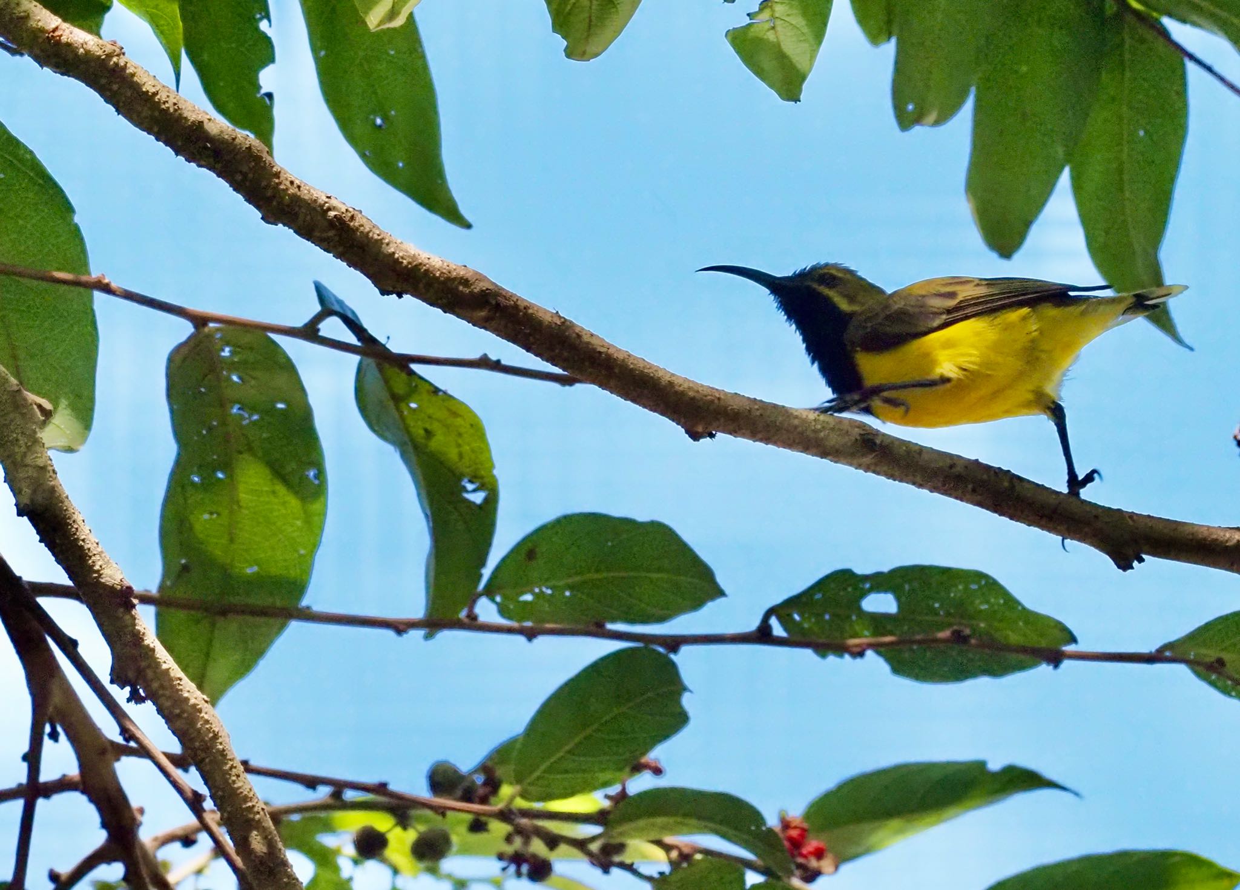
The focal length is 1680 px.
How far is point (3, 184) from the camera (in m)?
0.305
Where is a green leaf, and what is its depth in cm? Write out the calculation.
Position in the image: (235, 499)
Endpoints: (216, 699), (246, 331)
Size in pixels = sqrt((246 - 216)^2 + (699 - 331)^2) = 369 px
Physical size: about 7.0 cm
Depth = focal length * physical size / size in pixels = 1680 * 7.0 / 369 = 31.9 cm
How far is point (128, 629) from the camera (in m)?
0.264
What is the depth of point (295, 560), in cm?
31.9
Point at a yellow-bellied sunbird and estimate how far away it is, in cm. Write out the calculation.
Position in the image: (947, 341)
Endpoints: (699, 270), (1178, 293)
Size in pixels = sqrt((1178 - 699)^2 + (293 - 270)^2) = 480 px
Physical size: about 11.7 cm
Depth = focal length * physical size / size in pixels = 1680 * 11.7 / 480 = 41.0 cm
